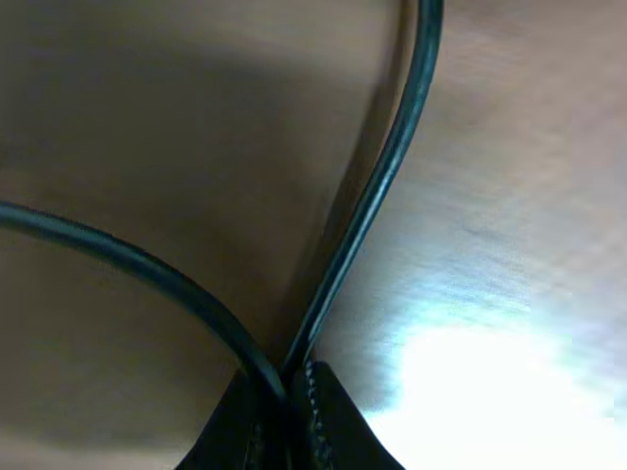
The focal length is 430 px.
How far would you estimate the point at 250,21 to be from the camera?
87 mm

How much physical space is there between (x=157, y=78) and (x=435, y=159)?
62mm

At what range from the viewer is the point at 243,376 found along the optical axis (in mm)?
82

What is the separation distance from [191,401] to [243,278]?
0.03m

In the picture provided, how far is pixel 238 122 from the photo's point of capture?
9.0 cm

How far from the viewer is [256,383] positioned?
0.09 meters

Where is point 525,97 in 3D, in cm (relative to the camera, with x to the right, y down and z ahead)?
(4.5, -2.9, 9.4)

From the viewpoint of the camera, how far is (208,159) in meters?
0.09

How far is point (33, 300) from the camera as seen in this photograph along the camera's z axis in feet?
0.30

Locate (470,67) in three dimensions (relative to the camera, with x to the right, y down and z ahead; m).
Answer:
(0.033, -0.036, 0.092)

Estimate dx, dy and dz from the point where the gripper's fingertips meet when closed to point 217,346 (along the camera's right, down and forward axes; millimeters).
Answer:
(-14, -8, 2)

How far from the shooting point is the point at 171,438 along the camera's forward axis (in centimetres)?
9.9

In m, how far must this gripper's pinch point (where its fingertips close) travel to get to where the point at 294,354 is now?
0.008

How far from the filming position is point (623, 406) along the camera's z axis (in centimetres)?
10.6

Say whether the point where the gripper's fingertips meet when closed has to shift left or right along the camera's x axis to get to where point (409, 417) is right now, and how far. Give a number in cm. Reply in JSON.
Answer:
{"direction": "right", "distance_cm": 3.1}

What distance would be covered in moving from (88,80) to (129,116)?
0.01 m

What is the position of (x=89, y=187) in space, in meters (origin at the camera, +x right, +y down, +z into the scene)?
(-0.050, -0.011, 0.090)

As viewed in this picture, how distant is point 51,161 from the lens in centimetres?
8.9

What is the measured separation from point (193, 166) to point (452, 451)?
0.09 m

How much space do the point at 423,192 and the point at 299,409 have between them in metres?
0.05

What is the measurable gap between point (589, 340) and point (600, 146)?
44 millimetres
